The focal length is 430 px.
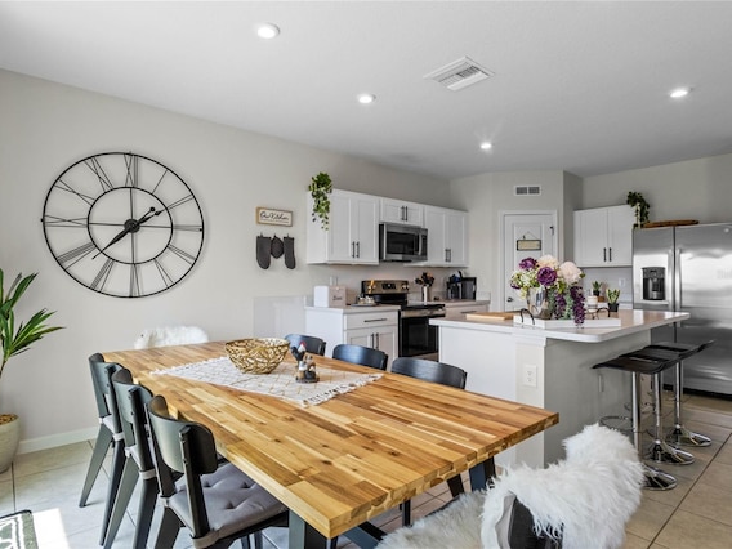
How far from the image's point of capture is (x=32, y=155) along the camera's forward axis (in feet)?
9.82

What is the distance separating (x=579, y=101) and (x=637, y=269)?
244 cm

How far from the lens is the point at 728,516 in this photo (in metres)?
2.33

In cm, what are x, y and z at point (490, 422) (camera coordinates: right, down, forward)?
(39, 46, 138)

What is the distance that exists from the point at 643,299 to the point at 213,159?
481 centimetres

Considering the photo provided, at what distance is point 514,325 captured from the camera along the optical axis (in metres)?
2.76

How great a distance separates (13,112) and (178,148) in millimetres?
1126

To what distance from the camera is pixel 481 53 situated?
2.76 metres

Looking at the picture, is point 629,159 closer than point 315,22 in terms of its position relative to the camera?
No

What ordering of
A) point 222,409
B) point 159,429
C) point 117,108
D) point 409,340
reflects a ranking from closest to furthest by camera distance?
point 159,429 → point 222,409 → point 117,108 → point 409,340

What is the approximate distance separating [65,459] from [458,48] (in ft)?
12.1

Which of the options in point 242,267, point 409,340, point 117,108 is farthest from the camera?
point 409,340

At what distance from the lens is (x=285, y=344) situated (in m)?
2.04

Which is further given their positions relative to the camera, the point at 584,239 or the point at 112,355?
the point at 584,239

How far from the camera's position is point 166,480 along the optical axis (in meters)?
1.42

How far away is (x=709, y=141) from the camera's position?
181 inches

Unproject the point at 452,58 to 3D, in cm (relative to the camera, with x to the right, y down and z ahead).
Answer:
(56, -139, 282)

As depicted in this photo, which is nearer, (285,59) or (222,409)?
(222,409)

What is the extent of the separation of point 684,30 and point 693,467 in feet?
8.82

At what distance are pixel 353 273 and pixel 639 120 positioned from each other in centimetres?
314

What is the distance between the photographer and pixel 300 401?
1.57 m

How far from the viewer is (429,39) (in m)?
2.59

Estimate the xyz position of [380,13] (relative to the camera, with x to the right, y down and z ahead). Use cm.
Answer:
(8, -139, 232)
